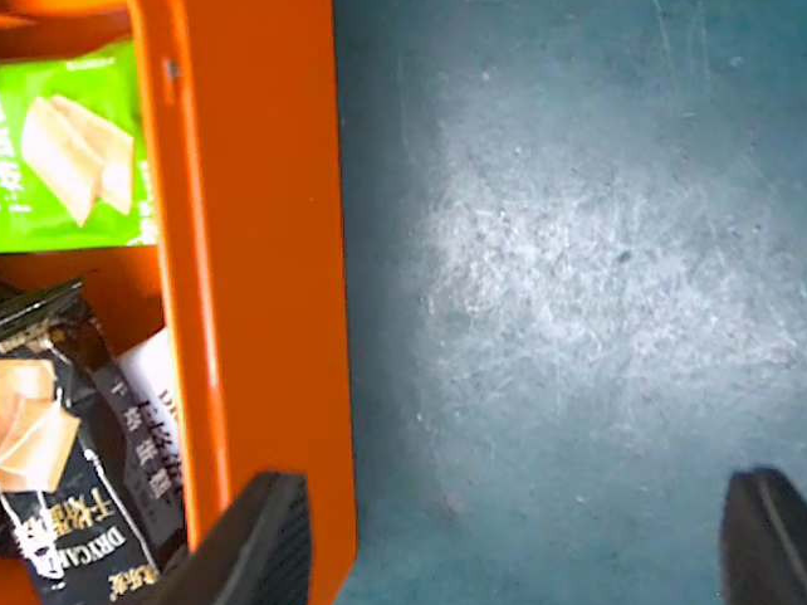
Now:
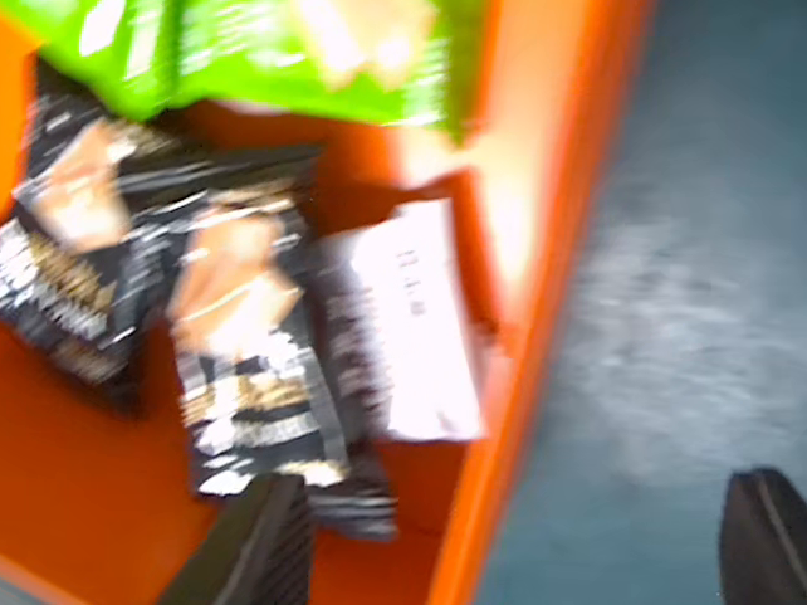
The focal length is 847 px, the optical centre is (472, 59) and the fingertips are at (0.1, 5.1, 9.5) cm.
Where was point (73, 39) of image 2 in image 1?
out of view
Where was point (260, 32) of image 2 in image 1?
[12, 187]
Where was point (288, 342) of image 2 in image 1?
[88, 464]
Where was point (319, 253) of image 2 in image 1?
[110, 372]
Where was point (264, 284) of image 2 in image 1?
[54, 416]
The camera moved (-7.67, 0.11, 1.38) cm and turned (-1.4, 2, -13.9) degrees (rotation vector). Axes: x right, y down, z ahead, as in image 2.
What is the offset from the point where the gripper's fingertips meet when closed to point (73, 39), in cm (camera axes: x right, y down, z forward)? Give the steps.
In image 1: out of view, so can't triangulate
Depth by eye ~ 20.1 cm
Right of the camera = (x - centre x) * depth / focal length = (73 - 472) * 20.1 / 847 = -9.5 cm
Down from the camera = (y - centre y) * depth / focal length = (39 - 59) * 20.1 / 847 = -0.5 cm
Offset = (right, down, depth) - fingertips = (-9.5, -0.5, 20.1) - (0.1, 5.1, 9.5) = (-9.6, -5.6, 10.6) cm
Between the fingers? no
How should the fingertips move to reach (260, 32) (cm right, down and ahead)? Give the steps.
In image 1: (12, 187)
Lens distortion: small
Without the rotation = (12, 187) rotated by (1.4, -2, 13.9) degrees = (-41, 49)
Parallax in x = -41 - 260 = -301 px
Pixels from centre = -41 - 472 = -513 px
Depth = (focal length * move right - pixels from centre * move ahead) / parallax = (847 * (-7.67) - (-513) * 1.38) / (-301) = (-6496.49 - (-707.94)) / (-301) = -5788.55 / (-301) = 19.2 cm
Right of the camera = (x - centre x) * depth / focal length = (260 - 472) * 19.2 / 847 = -4.8 cm
Down from the camera = (y - centre y) * depth / focal length = (32 - 59) * 19.2 / 847 = -0.6 cm
Offset = (right, down, depth) - fingertips = (-4.8, -0.6, 19.2) - (0.1, 5.1, 9.5) = (-4.9, -5.7, 9.7) cm
Between the fingers? no
